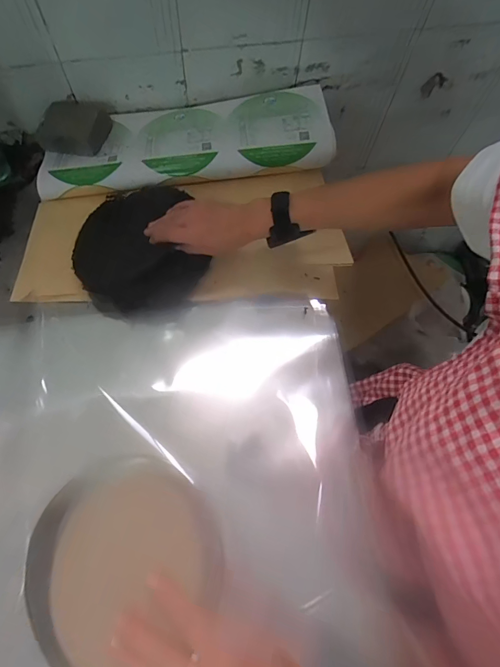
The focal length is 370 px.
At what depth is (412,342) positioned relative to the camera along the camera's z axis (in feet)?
3.162

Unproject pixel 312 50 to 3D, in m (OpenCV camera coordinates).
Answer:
(0.105, -0.488, 0.596)

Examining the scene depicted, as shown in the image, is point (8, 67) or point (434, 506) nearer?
point (434, 506)

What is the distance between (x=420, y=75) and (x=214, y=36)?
399 mm

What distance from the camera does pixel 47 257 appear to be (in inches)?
21.07

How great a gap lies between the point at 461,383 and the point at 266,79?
2.033 feet

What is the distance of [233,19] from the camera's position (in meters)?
0.510

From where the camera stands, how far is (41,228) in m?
0.554

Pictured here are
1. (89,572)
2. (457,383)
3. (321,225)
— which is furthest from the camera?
(321,225)

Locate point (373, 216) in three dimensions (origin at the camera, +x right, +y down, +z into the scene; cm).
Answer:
(13.6, -13.4, 41.3)

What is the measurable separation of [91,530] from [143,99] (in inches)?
26.20

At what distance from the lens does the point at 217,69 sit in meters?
0.592

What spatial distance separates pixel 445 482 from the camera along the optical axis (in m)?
0.262

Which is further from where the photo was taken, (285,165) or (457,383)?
(285,165)

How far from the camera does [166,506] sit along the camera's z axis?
0.381 metres

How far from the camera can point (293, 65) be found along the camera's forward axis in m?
0.618

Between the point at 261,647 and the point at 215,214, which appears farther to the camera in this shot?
the point at 215,214

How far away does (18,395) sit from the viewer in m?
0.464

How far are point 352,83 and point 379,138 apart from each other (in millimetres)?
159

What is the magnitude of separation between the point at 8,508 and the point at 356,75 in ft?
2.808

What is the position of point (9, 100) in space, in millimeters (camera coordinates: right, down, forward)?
(-420, -407, 563)

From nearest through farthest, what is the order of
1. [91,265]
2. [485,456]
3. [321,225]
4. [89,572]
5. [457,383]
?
[485,456] → [457,383] → [89,572] → [321,225] → [91,265]

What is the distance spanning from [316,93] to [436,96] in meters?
0.280
